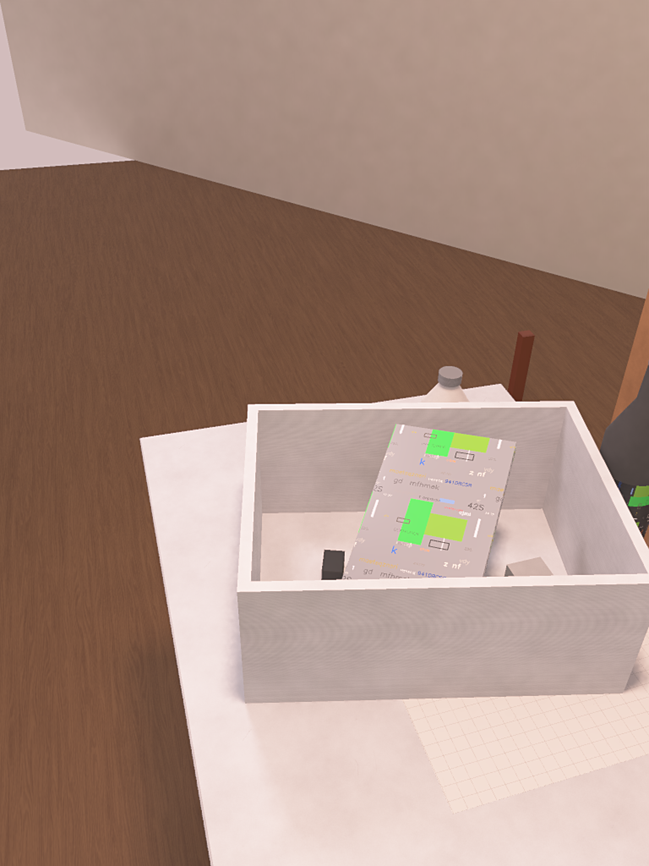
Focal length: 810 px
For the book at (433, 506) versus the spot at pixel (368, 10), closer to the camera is the book at (433, 506).
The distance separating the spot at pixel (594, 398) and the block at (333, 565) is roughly 2.25 m.
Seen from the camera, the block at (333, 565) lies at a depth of 0.96 m.
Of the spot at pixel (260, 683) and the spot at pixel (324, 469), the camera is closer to the spot at pixel (260, 683).
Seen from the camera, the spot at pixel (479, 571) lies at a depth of 0.83 m.
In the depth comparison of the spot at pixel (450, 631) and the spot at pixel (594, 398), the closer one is the spot at pixel (450, 631).
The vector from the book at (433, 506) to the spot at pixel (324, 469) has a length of 0.19 m.
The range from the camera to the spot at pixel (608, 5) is 3.12 m.
